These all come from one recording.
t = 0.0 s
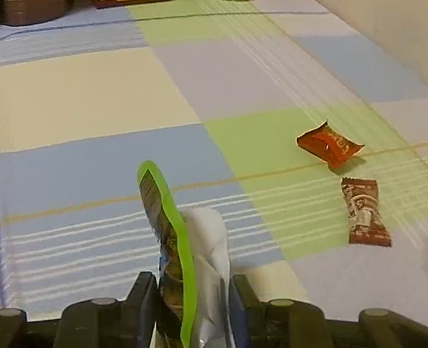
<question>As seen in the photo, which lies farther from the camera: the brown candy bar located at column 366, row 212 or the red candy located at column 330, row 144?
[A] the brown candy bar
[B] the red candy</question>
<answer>[B] the red candy</answer>
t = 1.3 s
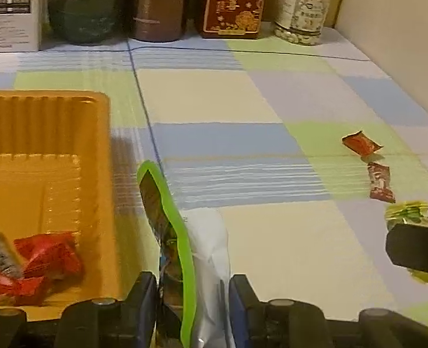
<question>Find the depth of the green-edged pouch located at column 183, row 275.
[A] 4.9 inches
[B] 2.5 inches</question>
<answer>[A] 4.9 inches</answer>
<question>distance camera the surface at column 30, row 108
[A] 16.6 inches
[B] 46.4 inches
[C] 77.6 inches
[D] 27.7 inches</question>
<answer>[A] 16.6 inches</answer>
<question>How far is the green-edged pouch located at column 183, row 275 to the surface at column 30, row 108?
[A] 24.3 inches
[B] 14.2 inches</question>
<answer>[B] 14.2 inches</answer>
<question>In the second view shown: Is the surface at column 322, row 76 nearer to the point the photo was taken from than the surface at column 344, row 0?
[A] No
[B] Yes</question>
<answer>[B] Yes</answer>
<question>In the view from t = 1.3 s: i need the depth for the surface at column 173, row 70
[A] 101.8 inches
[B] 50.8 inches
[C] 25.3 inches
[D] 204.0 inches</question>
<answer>[C] 25.3 inches</answer>
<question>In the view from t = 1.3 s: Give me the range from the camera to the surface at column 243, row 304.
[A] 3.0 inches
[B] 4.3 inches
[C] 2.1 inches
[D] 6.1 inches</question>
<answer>[B] 4.3 inches</answer>
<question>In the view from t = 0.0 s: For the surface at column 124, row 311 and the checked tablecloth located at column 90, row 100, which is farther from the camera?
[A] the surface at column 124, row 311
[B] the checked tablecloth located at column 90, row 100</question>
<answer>[B] the checked tablecloth located at column 90, row 100</answer>
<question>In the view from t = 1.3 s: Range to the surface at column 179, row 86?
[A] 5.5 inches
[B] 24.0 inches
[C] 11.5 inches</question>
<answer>[B] 24.0 inches</answer>
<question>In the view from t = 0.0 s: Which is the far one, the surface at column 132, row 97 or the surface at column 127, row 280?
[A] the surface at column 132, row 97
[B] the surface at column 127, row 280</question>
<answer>[A] the surface at column 132, row 97</answer>
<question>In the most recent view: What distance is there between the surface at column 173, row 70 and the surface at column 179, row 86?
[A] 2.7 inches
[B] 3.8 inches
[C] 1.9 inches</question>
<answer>[C] 1.9 inches</answer>
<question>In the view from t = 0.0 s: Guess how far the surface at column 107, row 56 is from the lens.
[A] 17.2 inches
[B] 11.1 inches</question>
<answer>[A] 17.2 inches</answer>
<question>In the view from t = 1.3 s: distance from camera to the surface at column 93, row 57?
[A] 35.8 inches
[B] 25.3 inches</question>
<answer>[B] 25.3 inches</answer>
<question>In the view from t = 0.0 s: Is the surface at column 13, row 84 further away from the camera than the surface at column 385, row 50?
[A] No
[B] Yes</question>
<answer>[A] No</answer>
